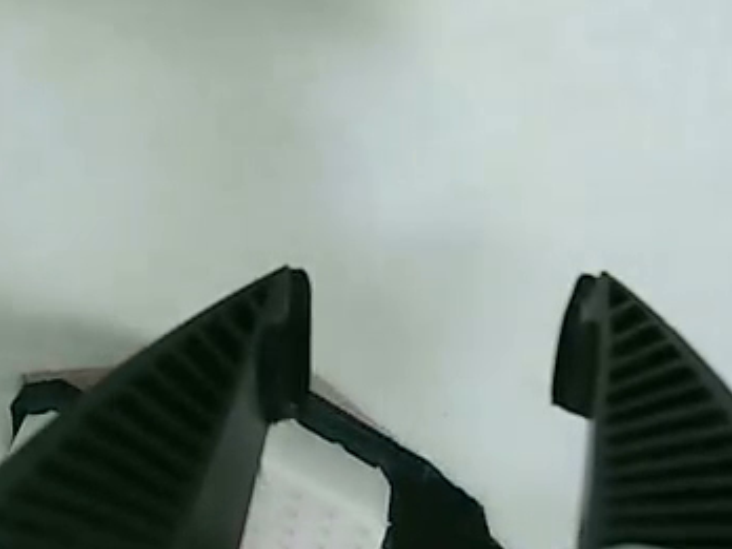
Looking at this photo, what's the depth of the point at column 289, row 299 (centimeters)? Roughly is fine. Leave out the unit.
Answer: 13
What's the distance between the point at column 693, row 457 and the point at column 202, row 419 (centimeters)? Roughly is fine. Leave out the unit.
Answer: 5
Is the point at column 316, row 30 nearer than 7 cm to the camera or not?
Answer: No.
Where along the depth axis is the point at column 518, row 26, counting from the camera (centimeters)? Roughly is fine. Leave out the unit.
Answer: 16
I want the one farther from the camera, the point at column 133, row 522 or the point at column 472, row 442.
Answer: point at column 472, row 442
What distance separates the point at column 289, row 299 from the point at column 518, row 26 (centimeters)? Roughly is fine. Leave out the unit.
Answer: 7
